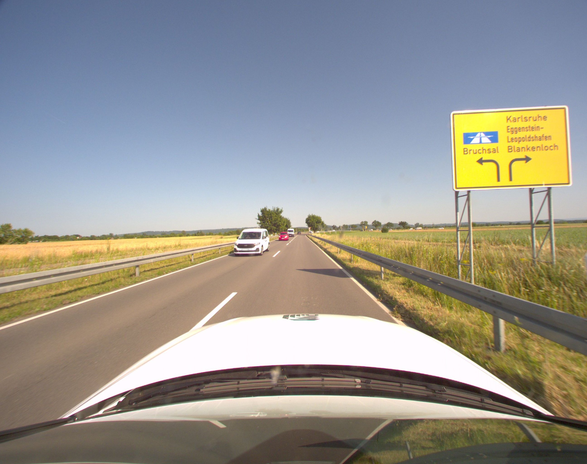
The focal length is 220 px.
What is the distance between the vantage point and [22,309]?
453 centimetres

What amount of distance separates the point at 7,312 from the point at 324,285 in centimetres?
674

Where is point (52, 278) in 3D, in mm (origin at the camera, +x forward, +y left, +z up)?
(5108, 5704, -1102)

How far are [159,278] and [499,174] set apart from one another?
10.1 m

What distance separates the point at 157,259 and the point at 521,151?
38.2ft

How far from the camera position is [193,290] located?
593 centimetres

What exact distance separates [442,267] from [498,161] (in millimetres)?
3362

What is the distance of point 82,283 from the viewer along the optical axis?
7205 mm

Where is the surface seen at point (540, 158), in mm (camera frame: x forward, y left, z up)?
(4891, -5420, 1576)

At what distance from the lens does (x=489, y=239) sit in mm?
12489

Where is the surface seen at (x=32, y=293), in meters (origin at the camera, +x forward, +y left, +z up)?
(6.07, 7.32, -1.72)

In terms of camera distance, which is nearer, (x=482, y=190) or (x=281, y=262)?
(x=482, y=190)

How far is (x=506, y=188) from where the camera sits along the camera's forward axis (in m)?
5.30

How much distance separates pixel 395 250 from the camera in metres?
11.7

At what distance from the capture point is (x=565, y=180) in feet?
16.0

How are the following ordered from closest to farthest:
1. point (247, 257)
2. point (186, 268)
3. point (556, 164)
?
point (556, 164)
point (186, 268)
point (247, 257)

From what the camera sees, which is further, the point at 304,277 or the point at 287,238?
the point at 287,238

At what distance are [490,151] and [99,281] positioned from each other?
11.5 meters

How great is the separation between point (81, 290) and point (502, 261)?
1122 cm

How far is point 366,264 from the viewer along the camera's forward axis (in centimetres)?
974

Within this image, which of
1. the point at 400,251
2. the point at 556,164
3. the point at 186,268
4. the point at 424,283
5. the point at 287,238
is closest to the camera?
the point at 424,283

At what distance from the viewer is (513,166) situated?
4.92 metres

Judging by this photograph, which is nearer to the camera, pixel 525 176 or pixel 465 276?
pixel 525 176
